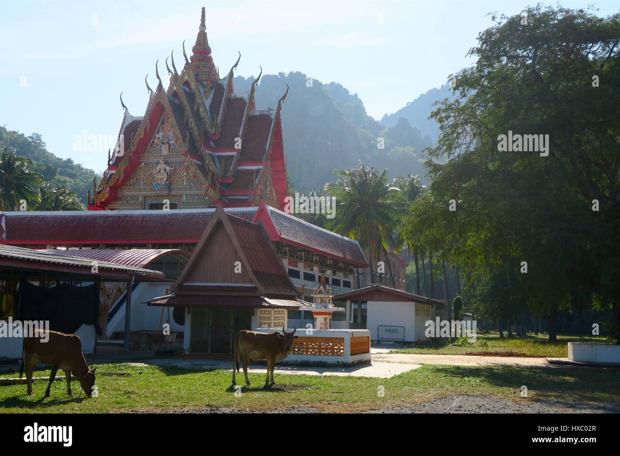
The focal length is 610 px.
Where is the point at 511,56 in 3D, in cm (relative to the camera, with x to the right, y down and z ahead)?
(851, -723, 2573)

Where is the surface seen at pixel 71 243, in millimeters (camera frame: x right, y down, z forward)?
(-14230, 952, 36406)

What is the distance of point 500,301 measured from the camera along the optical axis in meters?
53.3

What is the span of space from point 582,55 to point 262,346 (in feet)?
60.6

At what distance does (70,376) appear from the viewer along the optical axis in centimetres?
1252

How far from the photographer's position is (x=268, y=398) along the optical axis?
1186 centimetres

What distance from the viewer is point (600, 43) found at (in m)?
24.2

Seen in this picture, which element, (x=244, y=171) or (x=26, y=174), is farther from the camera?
(x=26, y=174)

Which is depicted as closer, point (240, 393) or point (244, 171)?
point (240, 393)

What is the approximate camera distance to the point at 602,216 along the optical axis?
74.8 feet

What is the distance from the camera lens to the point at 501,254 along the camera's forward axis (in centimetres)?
2683

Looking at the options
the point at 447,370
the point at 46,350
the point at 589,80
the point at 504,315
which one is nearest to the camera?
the point at 46,350

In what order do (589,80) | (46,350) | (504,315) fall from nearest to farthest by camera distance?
(46,350) → (589,80) → (504,315)

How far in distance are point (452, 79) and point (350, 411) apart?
20473 millimetres

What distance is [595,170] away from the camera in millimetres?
25359

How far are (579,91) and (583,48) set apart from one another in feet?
8.71

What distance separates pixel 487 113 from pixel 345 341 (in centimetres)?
1212

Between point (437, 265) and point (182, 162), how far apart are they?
74.0 ft

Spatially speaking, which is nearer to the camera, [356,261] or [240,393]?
[240,393]

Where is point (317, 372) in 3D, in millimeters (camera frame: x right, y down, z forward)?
(218, 4274, 18031)

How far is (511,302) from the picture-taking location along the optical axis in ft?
172

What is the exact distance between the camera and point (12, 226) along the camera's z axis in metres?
37.9

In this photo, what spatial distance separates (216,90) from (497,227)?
30681mm
